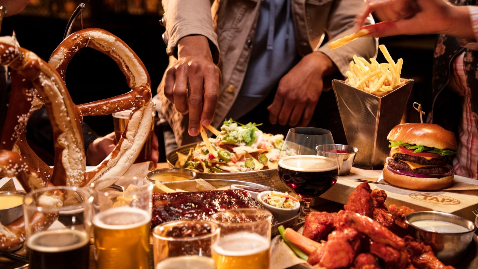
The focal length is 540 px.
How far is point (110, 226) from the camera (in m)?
0.562
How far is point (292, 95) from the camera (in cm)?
111.5
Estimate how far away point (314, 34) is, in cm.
121.9
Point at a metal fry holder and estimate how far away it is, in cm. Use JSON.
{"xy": [370, 120], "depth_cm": 96.4}
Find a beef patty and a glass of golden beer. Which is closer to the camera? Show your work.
Beef patty: at (418, 170), depth: about 87.8 cm
Glass of golden beer: at (184, 244), depth: about 54.3 cm
Compare the depths: 54.3 < 87.8
Answer: glass of golden beer
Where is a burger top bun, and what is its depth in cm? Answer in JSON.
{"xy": [424, 135], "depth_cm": 89.4}
